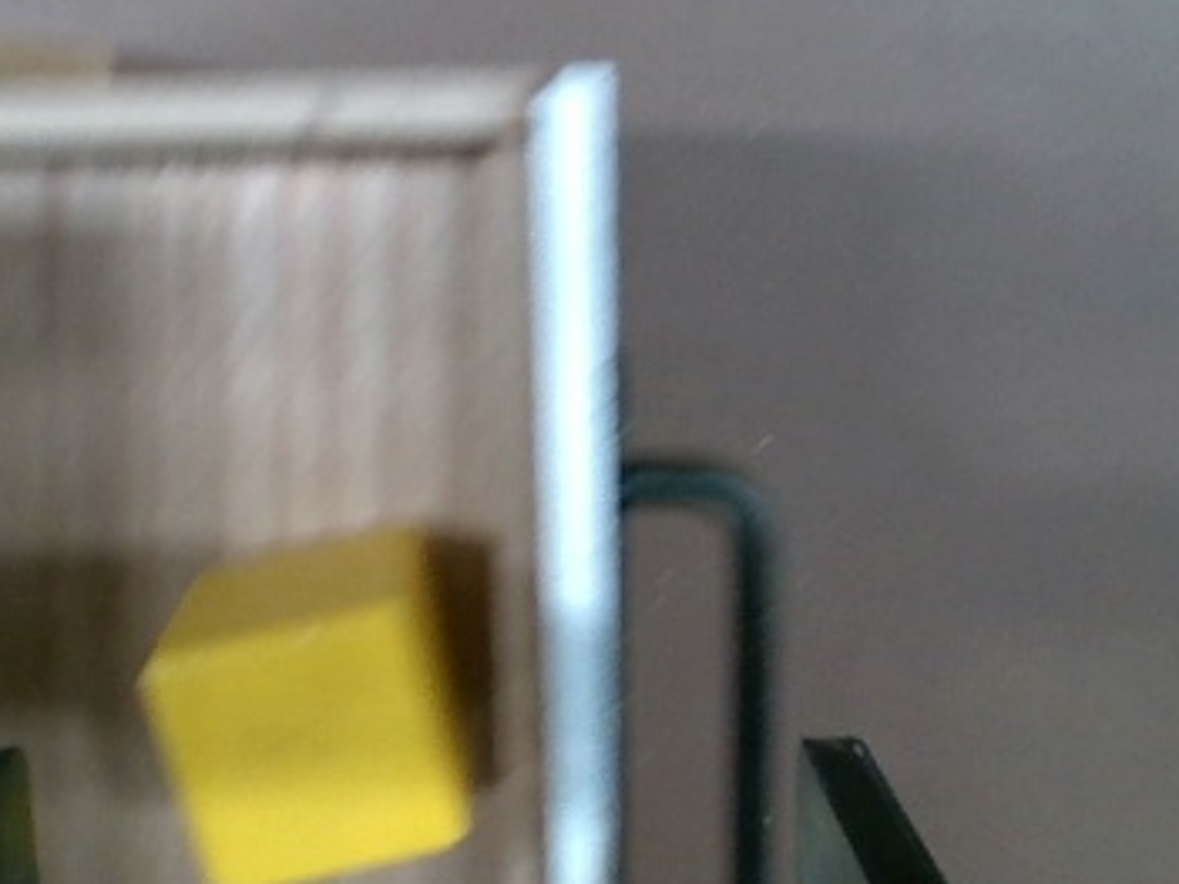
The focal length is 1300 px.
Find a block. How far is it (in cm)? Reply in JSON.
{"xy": [303, 704], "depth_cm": 22.1}
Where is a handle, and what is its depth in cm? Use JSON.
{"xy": [653, 485], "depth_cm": 24.1}
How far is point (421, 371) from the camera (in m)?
0.269
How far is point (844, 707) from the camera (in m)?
0.410
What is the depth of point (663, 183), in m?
0.389
